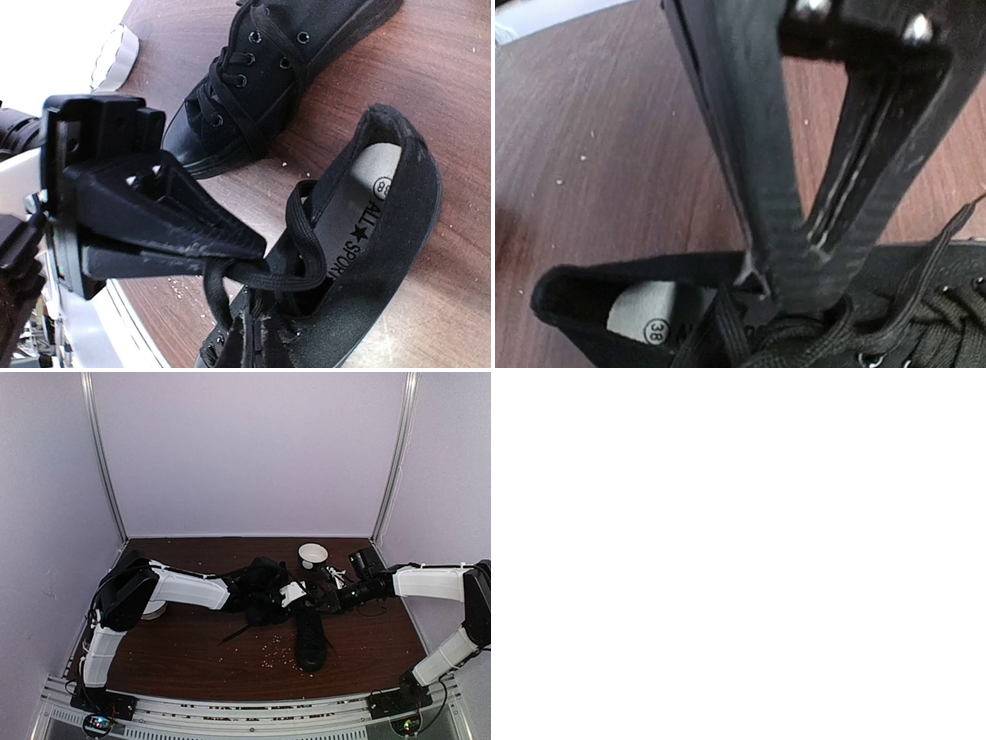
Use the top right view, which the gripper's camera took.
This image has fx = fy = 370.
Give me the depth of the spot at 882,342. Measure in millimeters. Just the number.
100
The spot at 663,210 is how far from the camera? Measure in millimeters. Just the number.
214
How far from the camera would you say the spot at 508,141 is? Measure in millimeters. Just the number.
297
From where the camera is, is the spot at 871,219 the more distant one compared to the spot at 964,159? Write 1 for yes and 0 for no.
0
